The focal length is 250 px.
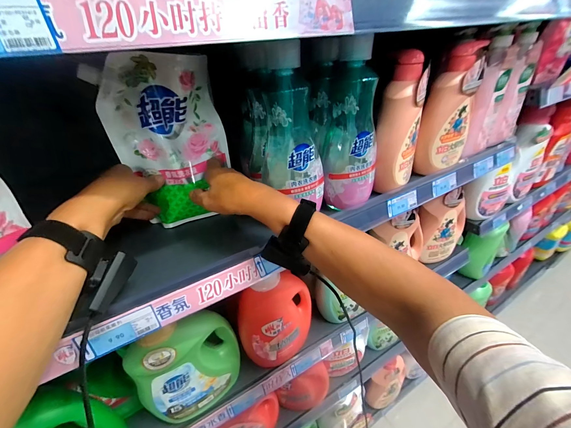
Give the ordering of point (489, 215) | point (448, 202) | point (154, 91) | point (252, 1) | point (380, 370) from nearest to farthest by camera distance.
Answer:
point (252, 1)
point (154, 91)
point (448, 202)
point (489, 215)
point (380, 370)

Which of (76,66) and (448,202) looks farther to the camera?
(448,202)

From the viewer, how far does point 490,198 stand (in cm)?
79.0

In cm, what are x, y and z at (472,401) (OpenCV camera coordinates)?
(13.7, 13.7, 18.0)

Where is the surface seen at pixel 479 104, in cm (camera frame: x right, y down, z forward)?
(40.8, -23.1, 51.7)

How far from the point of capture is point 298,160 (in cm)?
35.1

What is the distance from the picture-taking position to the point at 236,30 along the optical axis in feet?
0.717

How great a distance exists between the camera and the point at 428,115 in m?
0.471

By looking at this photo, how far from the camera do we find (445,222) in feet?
2.375

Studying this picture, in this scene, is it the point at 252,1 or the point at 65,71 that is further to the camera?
the point at 65,71

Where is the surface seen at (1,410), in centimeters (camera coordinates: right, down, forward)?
(-18.3, 12.7, 15.8)

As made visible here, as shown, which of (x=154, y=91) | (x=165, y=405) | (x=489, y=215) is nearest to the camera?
(x=154, y=91)

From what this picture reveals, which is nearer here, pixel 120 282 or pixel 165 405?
pixel 120 282

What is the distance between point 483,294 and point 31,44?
167.5 cm

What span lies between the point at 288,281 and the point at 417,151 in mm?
371

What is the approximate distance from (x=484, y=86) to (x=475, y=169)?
181mm

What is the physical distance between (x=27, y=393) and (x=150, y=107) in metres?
0.340

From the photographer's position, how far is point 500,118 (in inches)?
23.69

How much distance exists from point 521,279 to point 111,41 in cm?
208.6

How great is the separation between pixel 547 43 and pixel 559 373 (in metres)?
0.765

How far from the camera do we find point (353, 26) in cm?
26.5

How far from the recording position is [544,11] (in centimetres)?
42.2

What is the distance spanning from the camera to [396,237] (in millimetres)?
650
